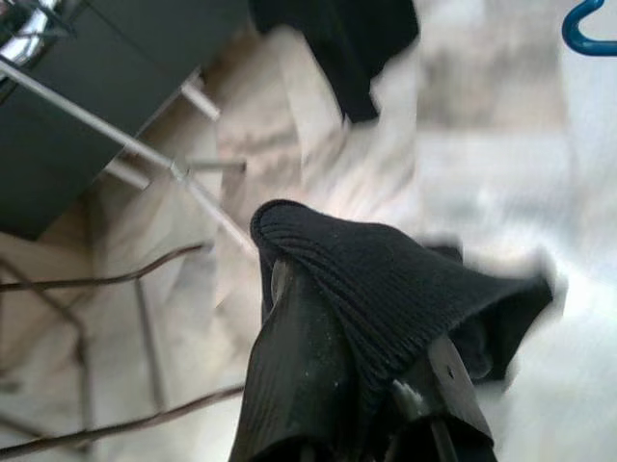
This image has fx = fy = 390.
What distance is pixel (x=463, y=112) from the camera at?
A) 1854 millimetres
B) 916 millimetres

B

If you stretched a string from pixel (x=519, y=174) straight to pixel (x=303, y=253), how long would it be?
A) 1182 millimetres
B) 843 millimetres
C) 602 millimetres
D) 1656 millimetres

B

Work out how far pixel (x=458, y=102) is from the camera's viewpoint.
A) 537 millimetres
B) 1615 millimetres
C) 931 millimetres

C

Which one is closer to the lens, pixel (x=206, y=364) or pixel (x=519, y=174), in this image?
A) pixel (x=519, y=174)
B) pixel (x=206, y=364)

A

Next: pixel (x=303, y=253) or pixel (x=545, y=64), which is closer to the camera?
A) pixel (x=303, y=253)
B) pixel (x=545, y=64)

A

How far does the camera sit from pixel (x=402, y=148)?
A) 963 millimetres
B) 1383 millimetres

A

